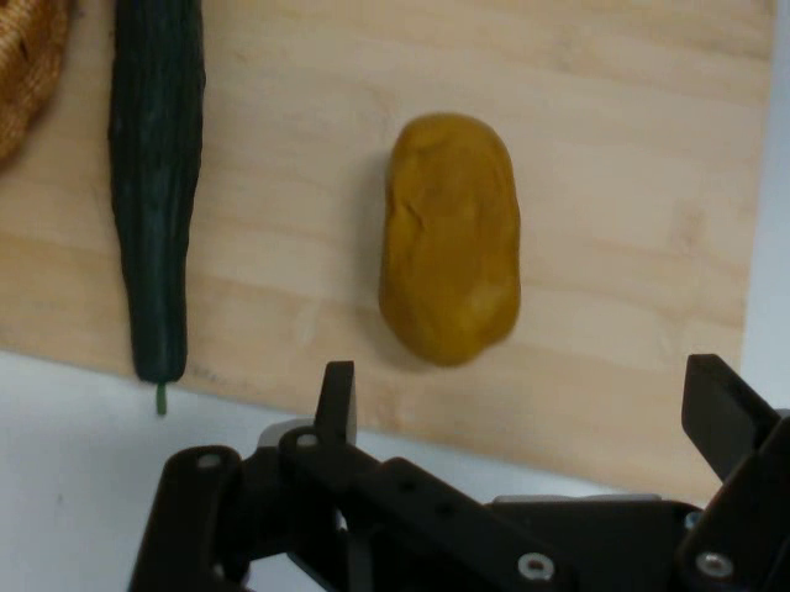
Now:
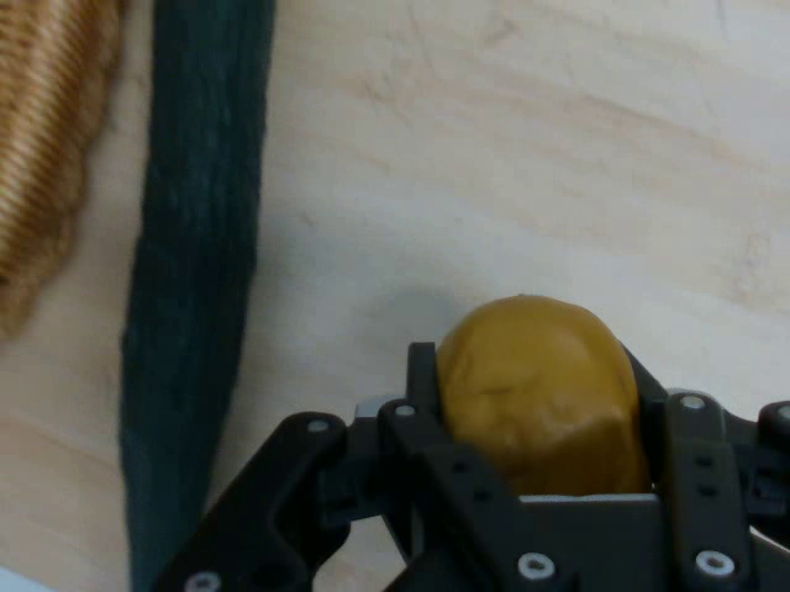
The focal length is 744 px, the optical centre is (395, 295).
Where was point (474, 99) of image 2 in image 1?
out of view
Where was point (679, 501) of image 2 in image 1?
on the gripper
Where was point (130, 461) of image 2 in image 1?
[129, 221]
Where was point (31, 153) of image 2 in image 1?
[27, 5]
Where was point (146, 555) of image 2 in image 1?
[150, 292]
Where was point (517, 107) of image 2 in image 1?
out of view
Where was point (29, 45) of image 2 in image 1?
out of view
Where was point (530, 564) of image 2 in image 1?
on the gripper
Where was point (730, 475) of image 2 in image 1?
on the gripper
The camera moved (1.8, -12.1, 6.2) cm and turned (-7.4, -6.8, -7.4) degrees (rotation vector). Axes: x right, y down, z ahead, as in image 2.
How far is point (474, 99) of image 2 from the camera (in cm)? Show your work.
In image 1: out of view, so can't triangulate
Estimated depth ≈ 24.3 cm
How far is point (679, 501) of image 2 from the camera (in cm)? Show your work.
In image 1: it moves with the camera, so can't triangulate
Estimated depth ≈ 10.7 cm
